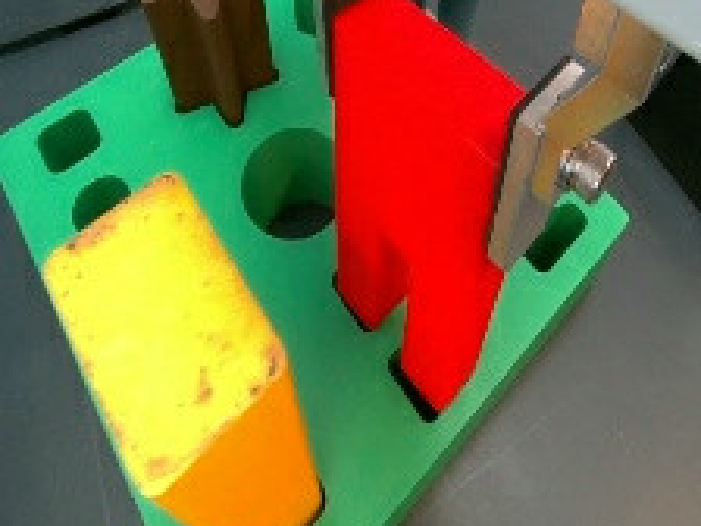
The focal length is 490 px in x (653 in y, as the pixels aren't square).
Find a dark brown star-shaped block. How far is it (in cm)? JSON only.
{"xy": [204, 17], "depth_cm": 21.5}
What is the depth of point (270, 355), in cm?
9.7
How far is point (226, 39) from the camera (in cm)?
23.0
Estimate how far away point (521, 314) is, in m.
0.220
